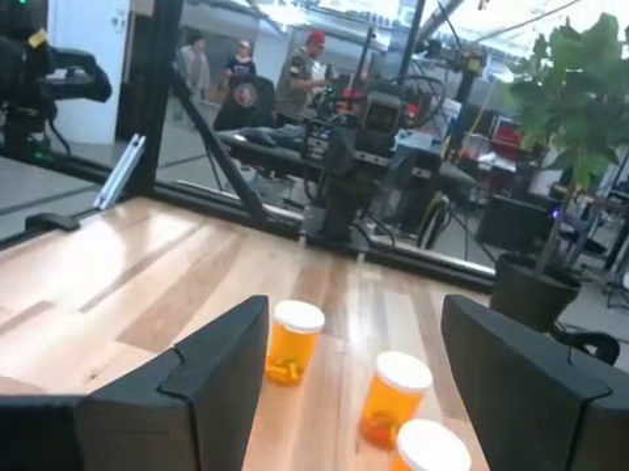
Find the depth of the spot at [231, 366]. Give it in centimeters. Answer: 7.5 cm
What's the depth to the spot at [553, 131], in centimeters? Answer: 52.8 cm
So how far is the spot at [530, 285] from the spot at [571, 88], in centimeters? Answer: 25.5 cm
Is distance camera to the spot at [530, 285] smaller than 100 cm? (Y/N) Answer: Y
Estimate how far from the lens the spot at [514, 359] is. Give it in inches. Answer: 2.9 in
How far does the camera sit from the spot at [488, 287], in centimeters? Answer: 73.9 cm
